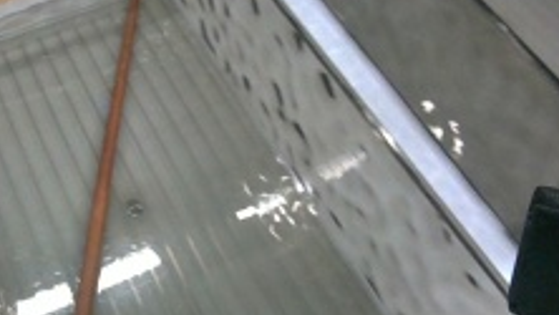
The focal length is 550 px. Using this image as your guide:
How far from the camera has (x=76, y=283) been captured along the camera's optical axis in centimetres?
21.9

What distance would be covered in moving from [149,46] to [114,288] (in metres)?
0.13

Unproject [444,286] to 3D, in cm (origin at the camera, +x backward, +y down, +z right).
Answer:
(-19.1, 4.3, 5.4)

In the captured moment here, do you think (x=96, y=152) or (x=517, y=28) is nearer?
(x=96, y=152)

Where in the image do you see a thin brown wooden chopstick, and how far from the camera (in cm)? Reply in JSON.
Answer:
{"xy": [96, 223], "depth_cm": 22.9}

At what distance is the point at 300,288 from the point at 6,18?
8.07 inches

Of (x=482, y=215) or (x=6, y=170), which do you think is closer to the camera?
(x=6, y=170)

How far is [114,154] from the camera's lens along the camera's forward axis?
251 millimetres

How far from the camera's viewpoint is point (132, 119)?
0.868ft

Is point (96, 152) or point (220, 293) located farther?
point (96, 152)

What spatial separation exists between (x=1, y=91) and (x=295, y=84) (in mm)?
150

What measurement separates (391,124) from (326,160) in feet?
0.24

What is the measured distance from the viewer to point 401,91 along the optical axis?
294mm

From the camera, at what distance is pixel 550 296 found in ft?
0.28

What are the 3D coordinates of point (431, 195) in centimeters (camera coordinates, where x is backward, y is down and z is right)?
(-18.1, 1.2, 4.7)

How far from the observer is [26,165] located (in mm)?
243

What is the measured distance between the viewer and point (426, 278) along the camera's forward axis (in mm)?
198

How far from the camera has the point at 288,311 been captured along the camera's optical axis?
228 mm
